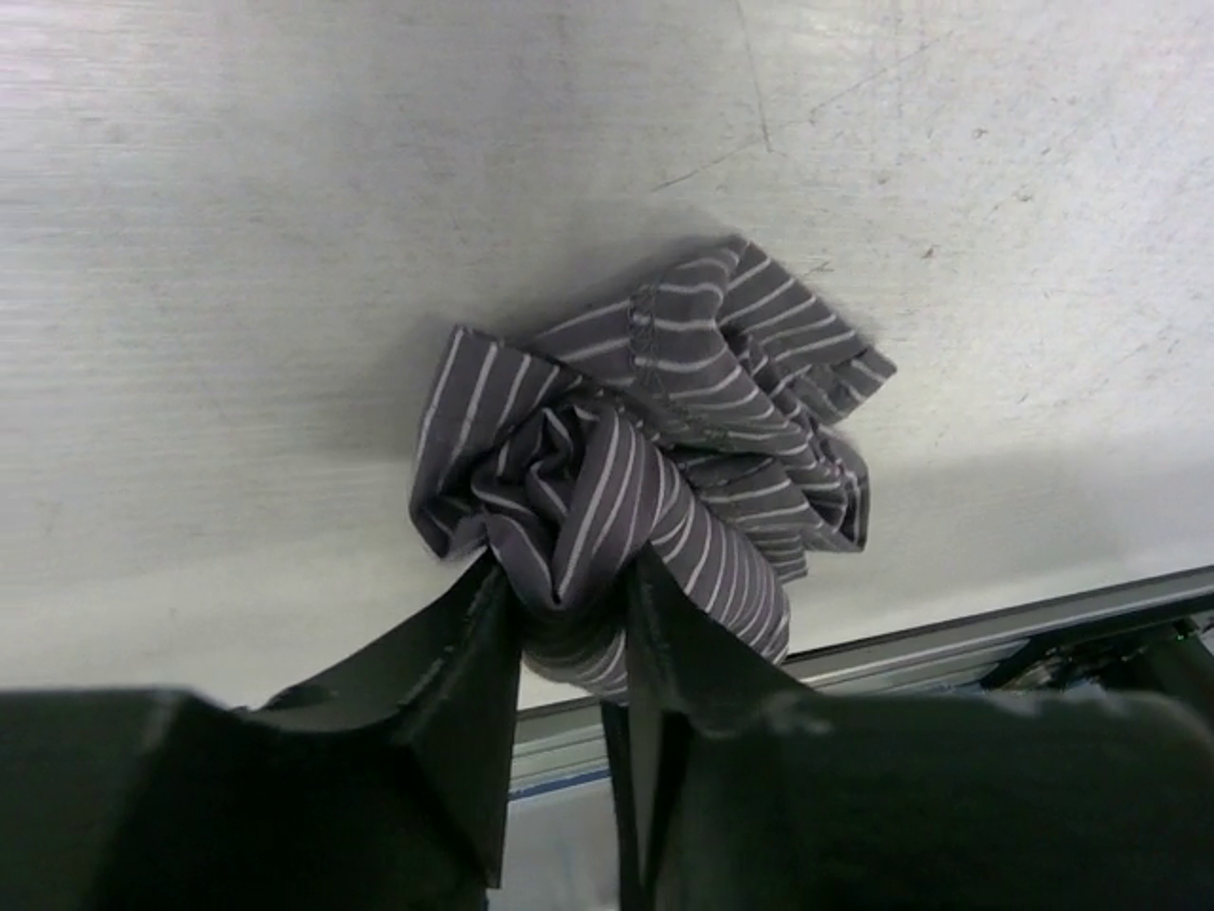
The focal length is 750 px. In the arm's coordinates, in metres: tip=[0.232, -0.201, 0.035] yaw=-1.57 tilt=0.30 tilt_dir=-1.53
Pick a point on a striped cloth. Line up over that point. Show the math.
Striped cloth: pixel (664, 418)
Spot straight below the gripper: (578, 550)
Offset right in the image ~ 0.022 m
Offset up in the image ~ 0.018 m
Image right, in the arm's axes = (cos(yaw), sin(yaw)) = (cos(-1.57), sin(-1.57)) = (0.001, -1.000)
Image up, in the arm's axes = (-sin(yaw), cos(yaw)) = (1.000, 0.001)
Move = offset right * image right + offset up * image up = 0.022 * (0.001, -1.000) + 0.018 * (1.000, 0.001) = (0.018, -0.022) m
Goal = tip + move = (0.232, -0.201) + (0.018, -0.022) = (0.250, -0.223) m
Length of the move = sqrt(0.018**2 + (-0.022)**2) = 0.028 m
Lined up already (within 0.02 m)? 0.028 >= 0.02, so no
